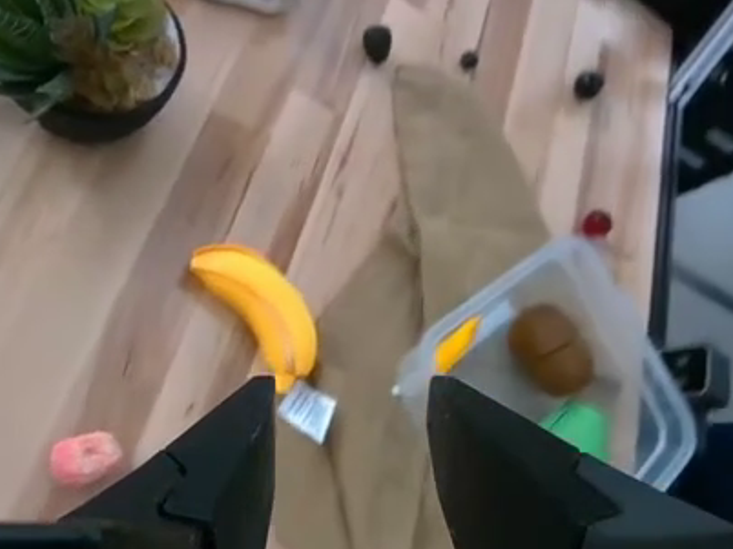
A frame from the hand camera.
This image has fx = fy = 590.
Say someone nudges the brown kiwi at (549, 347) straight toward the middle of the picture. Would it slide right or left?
left
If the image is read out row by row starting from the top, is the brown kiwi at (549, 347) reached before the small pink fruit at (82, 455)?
yes
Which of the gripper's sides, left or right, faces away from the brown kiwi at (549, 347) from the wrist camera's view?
left
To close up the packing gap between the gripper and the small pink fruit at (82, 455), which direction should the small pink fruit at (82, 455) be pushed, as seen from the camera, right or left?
right
